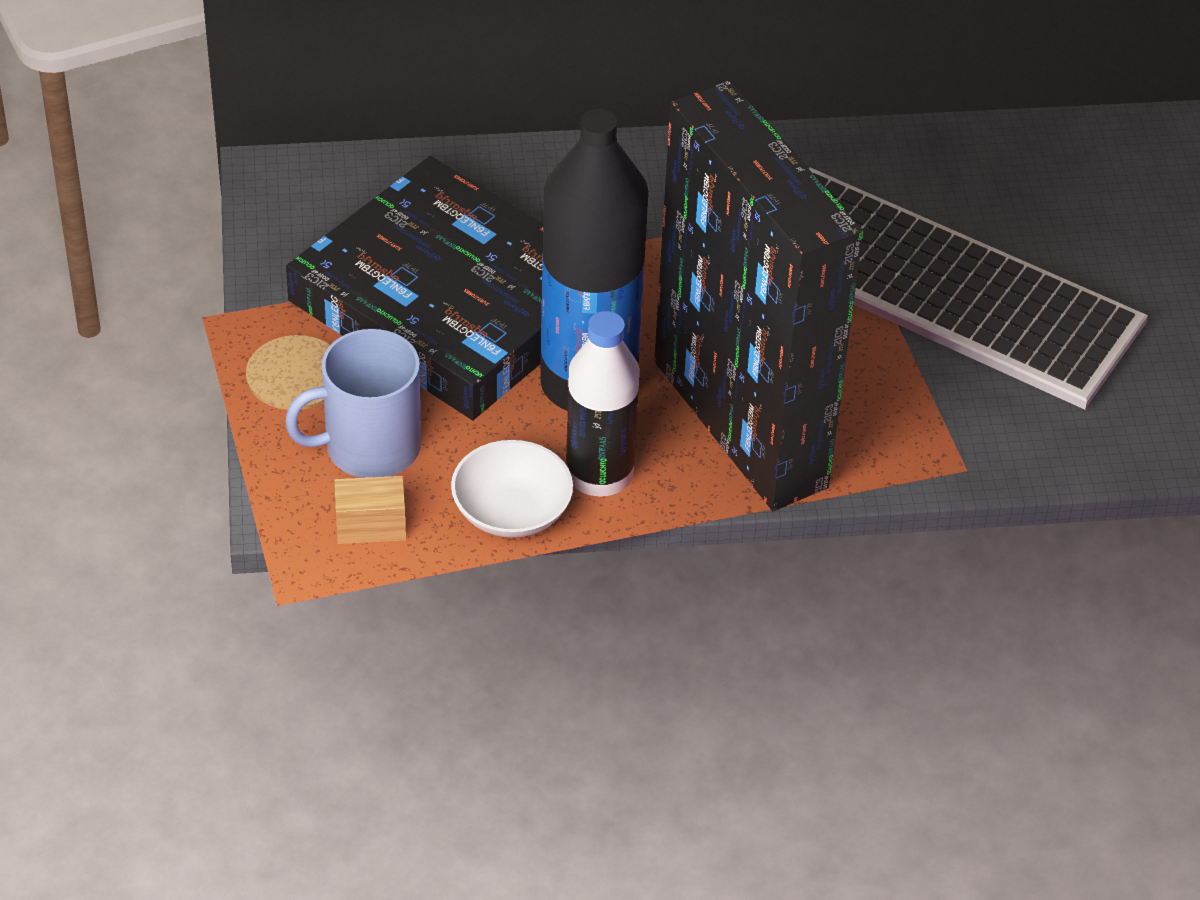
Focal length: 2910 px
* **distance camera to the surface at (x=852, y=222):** 2.32 metres
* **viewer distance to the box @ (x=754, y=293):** 2.40 metres
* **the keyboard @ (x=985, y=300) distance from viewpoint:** 2.68 metres
